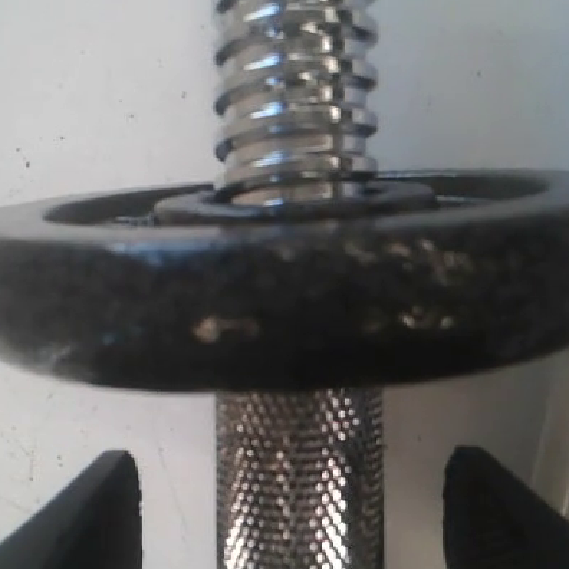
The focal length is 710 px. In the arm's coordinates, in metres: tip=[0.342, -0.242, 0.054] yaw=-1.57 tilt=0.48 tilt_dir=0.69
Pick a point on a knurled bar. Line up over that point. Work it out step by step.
Knurled bar: pixel (298, 532)
Where the gripper would land: (291, 499)
Gap right in the picture ~ 0.009 m
Gap up in the picture ~ 0.003 m
Picture right, in the arm's axes = (cos(yaw), sin(yaw)) = (cos(-1.57), sin(-1.57)) = (0.001, -1.000)
Picture up, in the arm's axes = (-sin(yaw), cos(yaw)) = (1.000, 0.001)
Move = gap right * picture right + gap up * picture up = 0.009 * (0.001, -1.000) + 0.003 * (1.000, 0.001) = (0.003, -0.009) m
Goal = tip + move = (0.342, -0.242) + (0.003, -0.009) = (0.345, -0.251) m
Length of the move = sqrt(0.003**2 + (-0.009)**2) = 0.009 m
Already lined up (within 0.02 m)? 0.009 < 0.02, so yes
